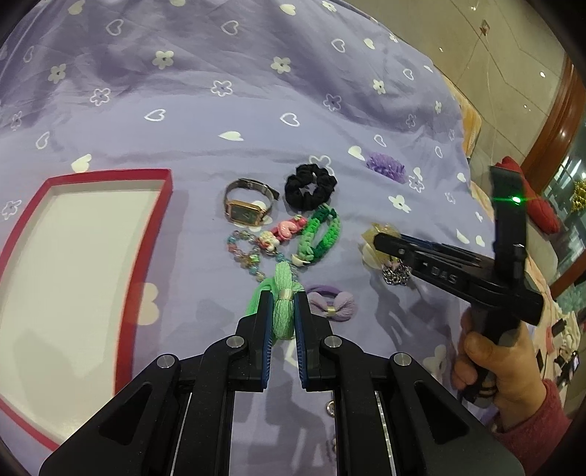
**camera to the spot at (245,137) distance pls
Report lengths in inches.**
Roughly 12.5 inches

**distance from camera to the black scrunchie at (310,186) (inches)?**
Roughly 10.8 inches

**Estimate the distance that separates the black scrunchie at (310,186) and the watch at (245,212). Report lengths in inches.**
Roughly 3.6 inches

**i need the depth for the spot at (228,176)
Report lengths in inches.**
Roughly 10.5 inches

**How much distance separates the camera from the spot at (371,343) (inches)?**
Roughly 7.1 inches

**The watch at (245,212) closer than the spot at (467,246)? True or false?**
True

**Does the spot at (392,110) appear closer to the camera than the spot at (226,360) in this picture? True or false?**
False

